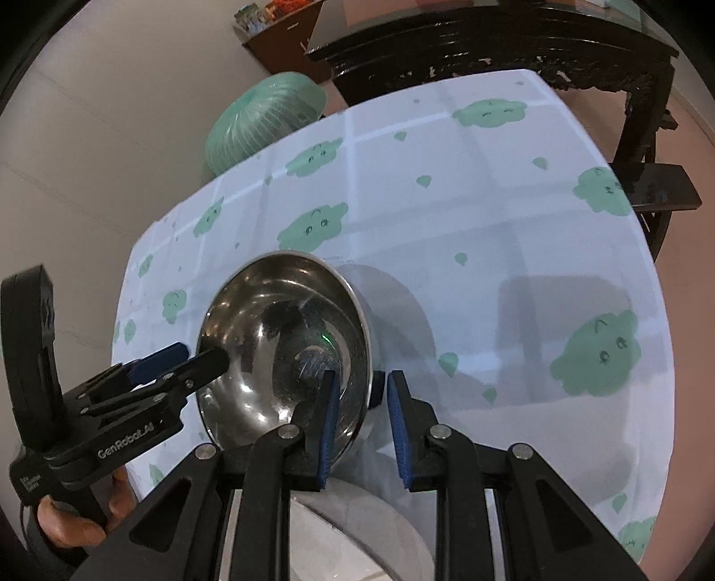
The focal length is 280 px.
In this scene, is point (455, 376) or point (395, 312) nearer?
point (455, 376)

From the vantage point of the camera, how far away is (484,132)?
0.564 ft

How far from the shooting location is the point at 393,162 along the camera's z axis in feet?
0.654

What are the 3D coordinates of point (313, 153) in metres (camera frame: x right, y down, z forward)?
(-0.048, -0.156, 0.246)

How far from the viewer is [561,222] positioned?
13.3 centimetres

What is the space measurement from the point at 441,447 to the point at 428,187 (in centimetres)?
17.0

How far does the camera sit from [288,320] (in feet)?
0.529

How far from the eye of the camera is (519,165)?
0.153m

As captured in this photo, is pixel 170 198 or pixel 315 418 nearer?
pixel 315 418

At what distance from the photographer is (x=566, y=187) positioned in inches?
5.31

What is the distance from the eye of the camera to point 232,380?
0.162 meters

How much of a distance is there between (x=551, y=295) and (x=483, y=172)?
0.322ft

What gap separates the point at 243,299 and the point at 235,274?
1.7cm

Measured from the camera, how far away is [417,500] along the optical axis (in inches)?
5.17

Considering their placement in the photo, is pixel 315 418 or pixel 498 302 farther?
pixel 498 302

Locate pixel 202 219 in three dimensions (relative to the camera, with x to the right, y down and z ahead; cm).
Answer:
(-21.1, -11.7, 31.1)

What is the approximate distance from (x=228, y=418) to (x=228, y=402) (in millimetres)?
11

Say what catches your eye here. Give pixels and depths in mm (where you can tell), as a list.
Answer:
- dark wooden table (491,40)
- steel bowl (286,344): 163 mm
- bench (661,191)
- white bowl (357,532): 87 mm
